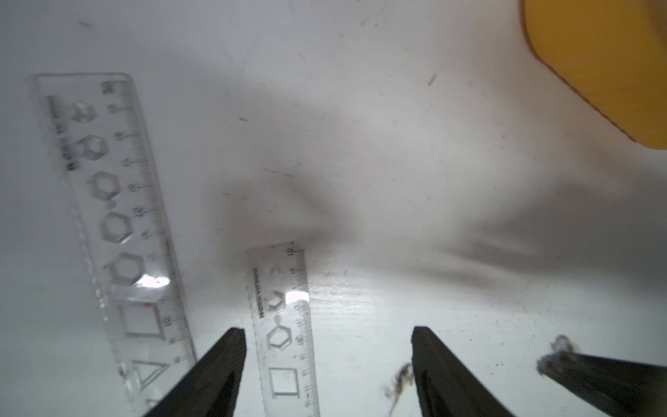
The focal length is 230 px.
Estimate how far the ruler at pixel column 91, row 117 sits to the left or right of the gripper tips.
Probably 9.6 cm left.
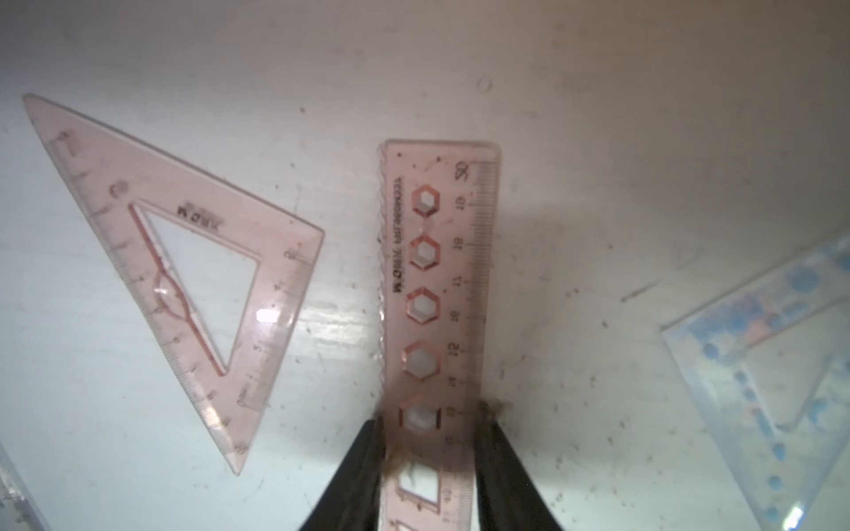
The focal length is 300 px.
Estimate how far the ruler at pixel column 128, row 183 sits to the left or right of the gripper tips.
Probably 7.6 cm left.
